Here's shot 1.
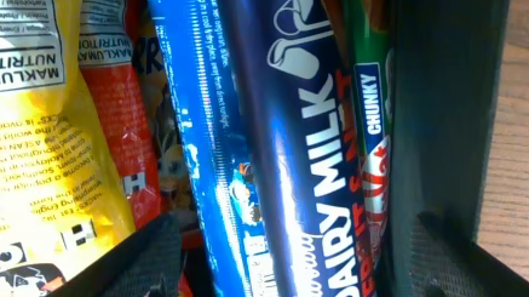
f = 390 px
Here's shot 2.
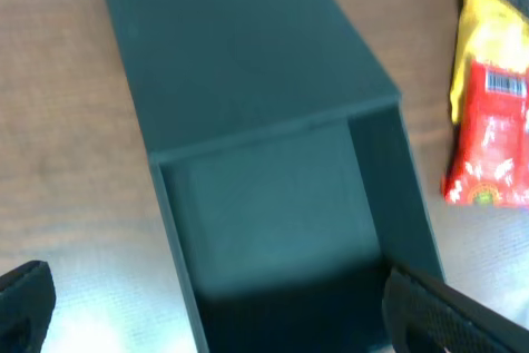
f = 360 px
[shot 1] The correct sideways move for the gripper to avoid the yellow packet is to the right.
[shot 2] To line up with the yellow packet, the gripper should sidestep right.
